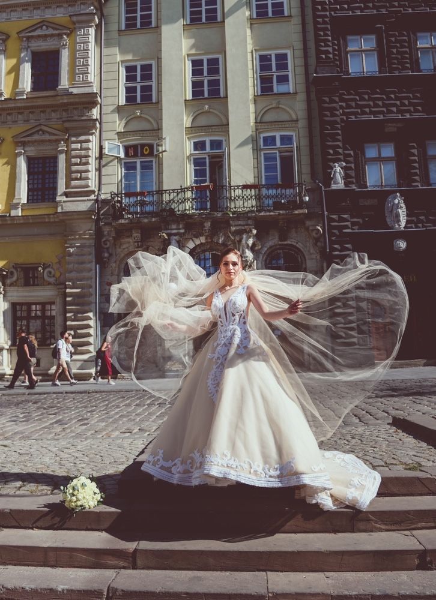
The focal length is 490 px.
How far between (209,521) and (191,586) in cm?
59

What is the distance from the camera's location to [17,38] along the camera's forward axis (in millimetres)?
20453

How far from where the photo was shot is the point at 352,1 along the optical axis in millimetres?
19438

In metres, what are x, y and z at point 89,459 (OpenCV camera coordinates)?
(-1.41, 1.76, 5.38)

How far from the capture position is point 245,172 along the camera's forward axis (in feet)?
62.8

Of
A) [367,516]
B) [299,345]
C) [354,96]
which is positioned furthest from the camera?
[354,96]

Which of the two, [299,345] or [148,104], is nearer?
[299,345]

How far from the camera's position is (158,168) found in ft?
64.3

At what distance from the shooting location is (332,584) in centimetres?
292

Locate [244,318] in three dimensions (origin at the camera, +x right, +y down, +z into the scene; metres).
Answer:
(0.22, 0.15, 4.01)

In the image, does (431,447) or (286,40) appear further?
(286,40)

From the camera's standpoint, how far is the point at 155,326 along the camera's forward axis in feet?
14.6

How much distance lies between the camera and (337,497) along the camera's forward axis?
3.50 meters

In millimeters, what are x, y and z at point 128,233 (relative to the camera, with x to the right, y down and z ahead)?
(-3509, -2611, 19312)

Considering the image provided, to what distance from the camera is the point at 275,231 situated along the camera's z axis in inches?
747

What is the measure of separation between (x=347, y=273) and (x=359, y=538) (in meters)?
2.11

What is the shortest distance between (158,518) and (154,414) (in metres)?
5.45

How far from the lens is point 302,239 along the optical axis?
18.9m

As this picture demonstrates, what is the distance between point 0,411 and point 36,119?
46.5 ft

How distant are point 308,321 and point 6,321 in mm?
17340

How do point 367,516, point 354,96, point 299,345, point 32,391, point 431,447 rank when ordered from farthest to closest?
point 354,96
point 32,391
point 431,447
point 299,345
point 367,516

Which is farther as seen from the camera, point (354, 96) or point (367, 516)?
point (354, 96)

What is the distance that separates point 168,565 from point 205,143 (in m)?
18.4
